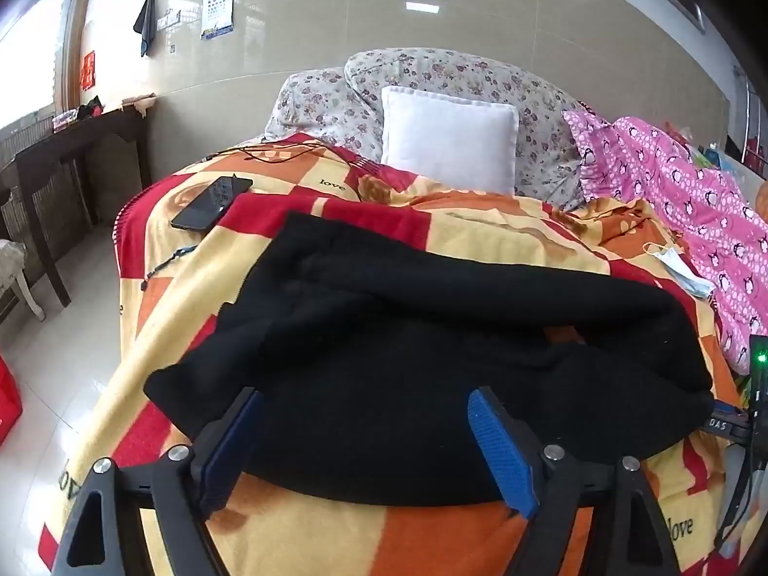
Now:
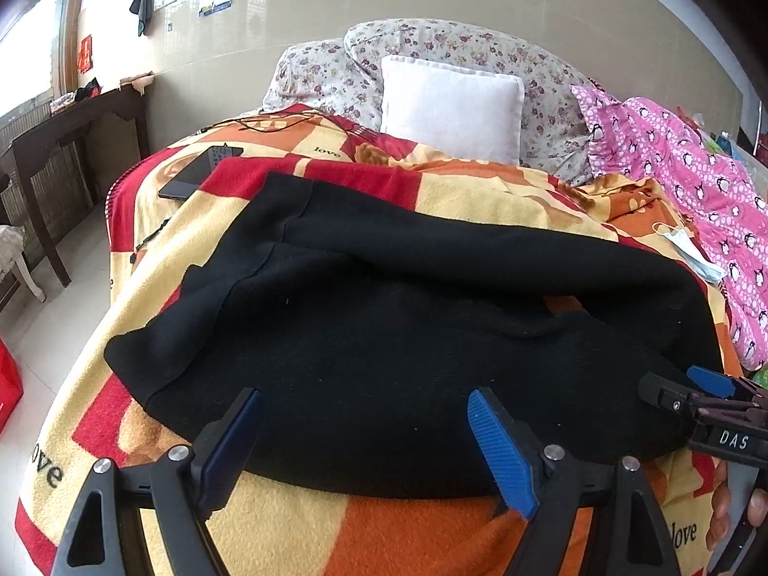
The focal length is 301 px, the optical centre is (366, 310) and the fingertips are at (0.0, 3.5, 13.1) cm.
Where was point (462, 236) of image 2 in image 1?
[471, 276]
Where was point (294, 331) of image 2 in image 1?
[327, 365]
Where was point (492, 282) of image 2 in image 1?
[499, 318]
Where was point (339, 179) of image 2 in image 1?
[356, 220]
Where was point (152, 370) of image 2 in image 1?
[196, 405]
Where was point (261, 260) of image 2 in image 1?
[290, 299]
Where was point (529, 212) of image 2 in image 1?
[529, 248]
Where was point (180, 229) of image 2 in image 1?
[203, 264]
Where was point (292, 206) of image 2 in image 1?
[314, 246]
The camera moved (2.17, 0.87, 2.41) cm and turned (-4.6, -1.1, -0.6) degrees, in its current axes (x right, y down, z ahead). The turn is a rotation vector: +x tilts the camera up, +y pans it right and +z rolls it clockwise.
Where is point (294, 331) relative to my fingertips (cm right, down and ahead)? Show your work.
In image 1: (327, 365)
Lens distortion: small
Without the rotation = (327, 365) rotated by (4.6, 1.1, 0.6) degrees = (333, 340)
Parallax in x = 333 - 294 = 39 px
Pixels from centre = 333 - 366 = -33 px
Depth = (focal length * move right - pixels from centre * move ahead) / parallax = (301 * 2.17 - (-33) * 2.41) / 39 = (653.17 - (-79.53)) / 39 = 732.7 / 39 = 18.8 cm
Right of the camera = (x - centre x) * depth / focal length = (294 - 366) * 18.8 / 301 = -4.5 cm
Down from the camera = (y - centre y) * depth / focal length = (331 - 310) * 18.8 / 301 = 1.3 cm
From the fingertips = (right, down, depth) - fingertips = (-4.5, 1.3, 18.8) - (0.0, 3.5, 13.1) = (-4.5, -2.2, 5.7) cm
Would the fingertips close on that exact spot? no
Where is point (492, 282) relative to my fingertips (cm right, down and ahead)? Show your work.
In image 1: (499, 318)
Lens distortion: too large to triangulate
Depth ~ 20.5 cm
Right of the camera ~ 9.2 cm
Down from the camera ~ -2.0 cm
From the fingertips = (right, down, depth) - fingertips = (9.2, -2.0, 20.5) - (0.0, 3.5, 13.1) = (9.2, -5.5, 7.4) cm
Would the fingertips close on that exact spot? no
